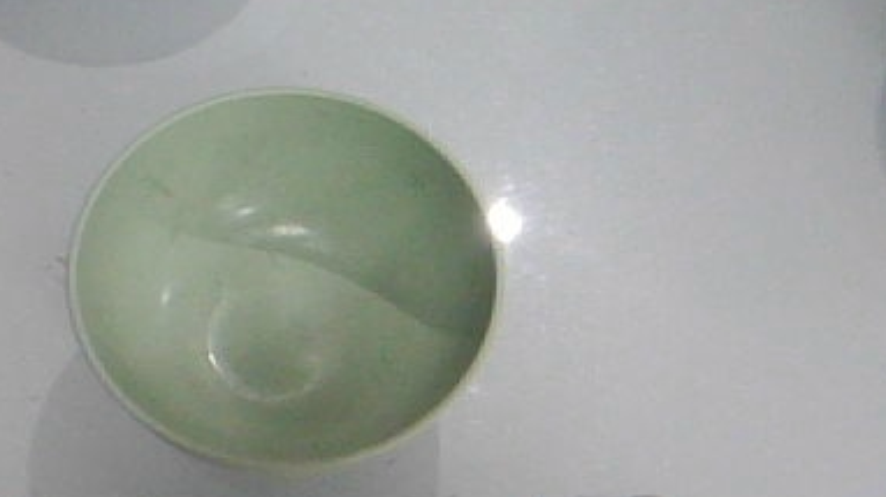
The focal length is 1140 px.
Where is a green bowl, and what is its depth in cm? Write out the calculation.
Position in the image: (284, 272)
Edges: (144, 419), (423, 140)
Size in the image = sqrt((423 - 144)^2 + (419 - 140)^2) = 395 px
Physical size ≈ 12.5 cm
Distance = focal length * physical size / size in the image = 1140 * 12.5 / 395 = 36.1 cm
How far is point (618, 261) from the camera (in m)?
0.42
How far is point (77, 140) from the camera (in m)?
0.44
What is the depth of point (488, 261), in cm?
34.4
